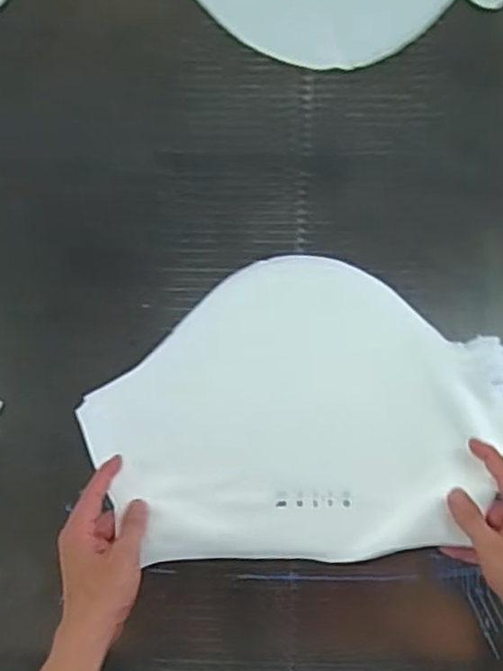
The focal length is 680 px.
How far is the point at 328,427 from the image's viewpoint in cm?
63.6

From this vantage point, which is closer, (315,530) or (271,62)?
(315,530)

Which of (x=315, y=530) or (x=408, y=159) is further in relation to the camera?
(x=408, y=159)

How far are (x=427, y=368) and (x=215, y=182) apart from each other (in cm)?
28.9

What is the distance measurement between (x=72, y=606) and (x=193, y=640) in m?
0.132

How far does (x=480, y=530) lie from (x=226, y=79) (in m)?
0.515

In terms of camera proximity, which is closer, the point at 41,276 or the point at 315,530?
the point at 315,530

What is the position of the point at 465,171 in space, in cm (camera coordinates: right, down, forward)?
(21.0, -15.4, 68.4)

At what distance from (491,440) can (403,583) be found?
0.512 ft

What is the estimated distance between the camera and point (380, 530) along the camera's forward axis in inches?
23.82

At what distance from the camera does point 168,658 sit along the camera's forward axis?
60.5 centimetres

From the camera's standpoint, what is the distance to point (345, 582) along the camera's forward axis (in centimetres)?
60.2

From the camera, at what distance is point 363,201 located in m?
0.683

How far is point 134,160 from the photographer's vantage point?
0.738m

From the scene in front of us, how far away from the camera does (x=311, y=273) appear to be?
67.9 cm

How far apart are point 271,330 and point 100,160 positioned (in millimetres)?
251

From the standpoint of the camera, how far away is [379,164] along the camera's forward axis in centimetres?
68.6

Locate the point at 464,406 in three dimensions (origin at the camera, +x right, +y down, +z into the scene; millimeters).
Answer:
(198, 68, 614)

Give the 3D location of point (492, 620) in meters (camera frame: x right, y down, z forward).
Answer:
(0.225, 0.264, 0.586)

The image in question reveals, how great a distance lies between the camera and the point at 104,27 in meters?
0.774

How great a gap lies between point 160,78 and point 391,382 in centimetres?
39.5
